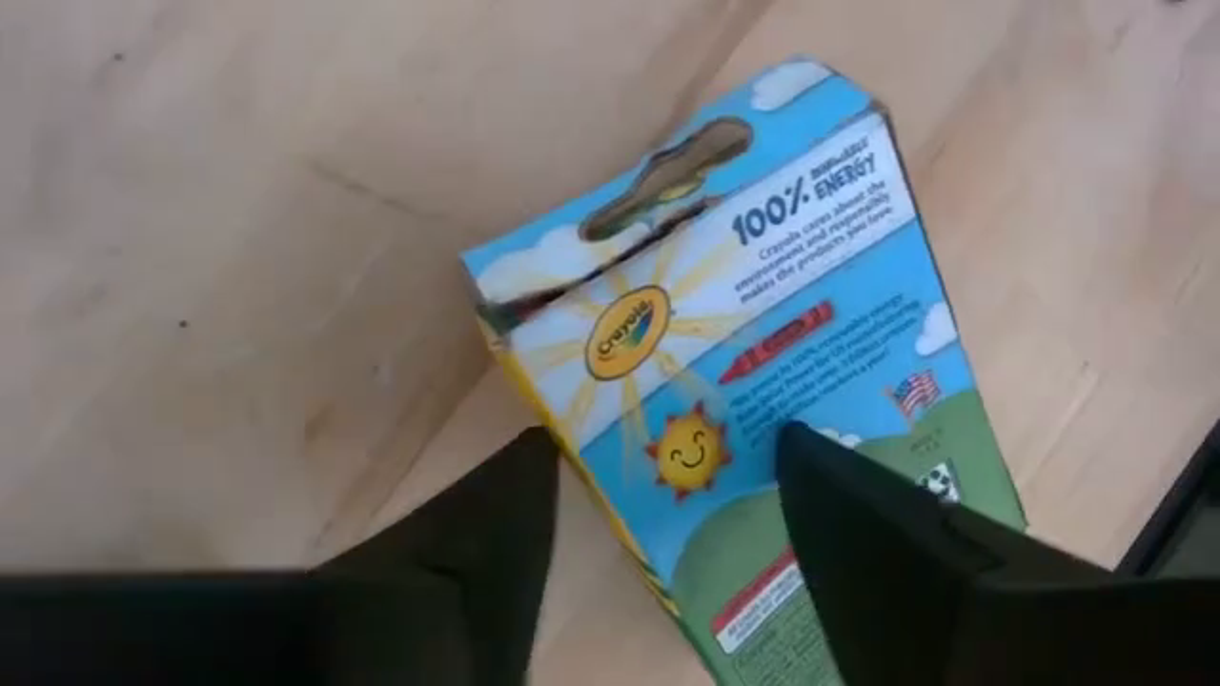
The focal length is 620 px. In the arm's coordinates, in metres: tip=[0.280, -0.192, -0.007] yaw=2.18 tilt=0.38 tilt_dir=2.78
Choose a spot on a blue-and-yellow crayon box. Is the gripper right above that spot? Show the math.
Blue-and-yellow crayon box: pixel (713, 303)
Going straight down, the gripper lands at: (672, 456)
Gap right in the picture ≈ -0.002 m
Gap up in the picture ≈ 0.028 m
Picture right, in the arm's axes = (cos(yaw), sin(yaw)) = (cos(2.18), sin(2.18)) = (-0.572, 0.820)
Picture up, in the arm's axes = (-sin(yaw), cos(yaw)) = (-0.820, -0.572)
Move = gap right × picture right + gap up × picture up = -0.002 × (-0.572, 0.820) + 0.028 × (-0.820, -0.572) = (-0.022, -0.018) m
Target = tip + move = (0.280, -0.192) + (-0.022, -0.018) = (0.258, -0.210) m
Length of the move = √((-0.022)² + (-0.018)²) = 0.028 m
Lined up (within 0.02 m)? 0.028 ≥ 0.02, so no
